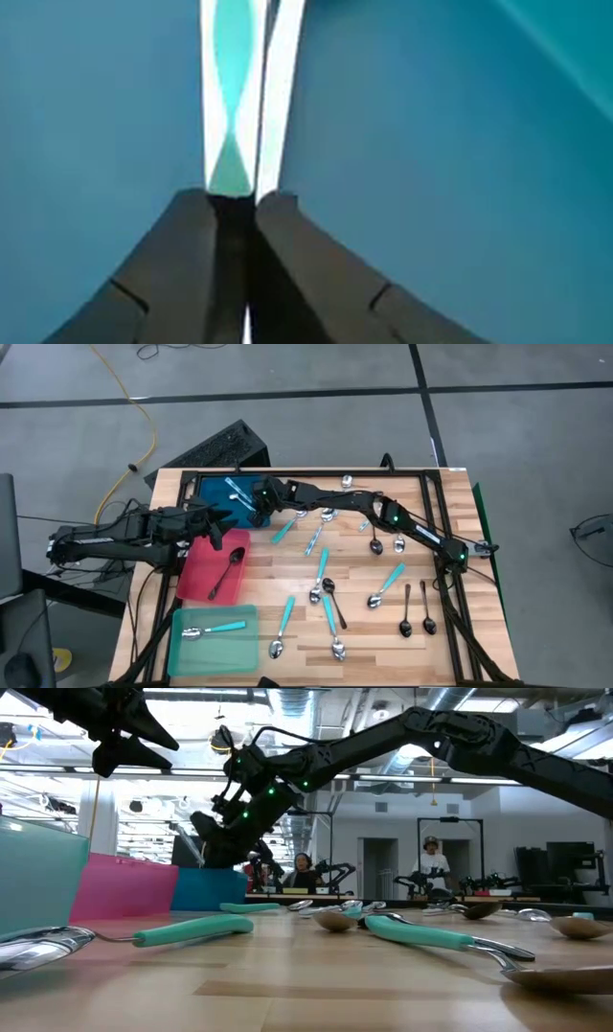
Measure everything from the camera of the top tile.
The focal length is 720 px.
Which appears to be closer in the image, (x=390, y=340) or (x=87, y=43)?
(x=390, y=340)

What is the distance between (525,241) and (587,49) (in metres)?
0.05

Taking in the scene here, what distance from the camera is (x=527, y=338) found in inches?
6.90

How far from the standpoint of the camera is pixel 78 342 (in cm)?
6.2

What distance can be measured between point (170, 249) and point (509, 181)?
125mm

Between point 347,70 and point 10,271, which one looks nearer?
point 10,271

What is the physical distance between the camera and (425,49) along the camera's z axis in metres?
0.20

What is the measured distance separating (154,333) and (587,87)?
16.2cm

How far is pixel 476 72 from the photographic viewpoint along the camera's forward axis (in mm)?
202

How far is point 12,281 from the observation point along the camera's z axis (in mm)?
170

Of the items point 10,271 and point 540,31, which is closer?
point 10,271

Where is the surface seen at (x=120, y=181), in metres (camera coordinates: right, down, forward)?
(-0.048, 0.003, 0.183)

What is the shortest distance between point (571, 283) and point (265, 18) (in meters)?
0.12

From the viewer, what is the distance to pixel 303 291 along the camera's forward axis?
0.245 feet

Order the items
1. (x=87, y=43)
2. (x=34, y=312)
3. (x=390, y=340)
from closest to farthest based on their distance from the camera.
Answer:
(x=390, y=340) → (x=34, y=312) → (x=87, y=43)

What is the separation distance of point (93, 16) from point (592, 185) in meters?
0.14

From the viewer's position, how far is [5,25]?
0.655ft

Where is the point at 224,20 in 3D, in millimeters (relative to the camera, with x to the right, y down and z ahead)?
(-11, -20, 94)

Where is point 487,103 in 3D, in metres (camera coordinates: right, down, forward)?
(0.045, -0.018, 0.199)

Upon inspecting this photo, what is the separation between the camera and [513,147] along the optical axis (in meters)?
0.19

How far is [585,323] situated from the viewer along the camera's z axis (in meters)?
0.18

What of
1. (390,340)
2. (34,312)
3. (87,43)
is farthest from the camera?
(87,43)

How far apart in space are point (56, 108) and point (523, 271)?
4.86 inches
